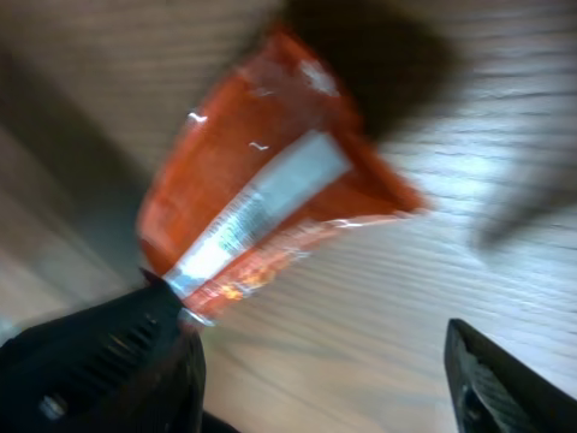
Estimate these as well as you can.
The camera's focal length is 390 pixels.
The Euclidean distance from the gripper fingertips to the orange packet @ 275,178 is 4 cm.
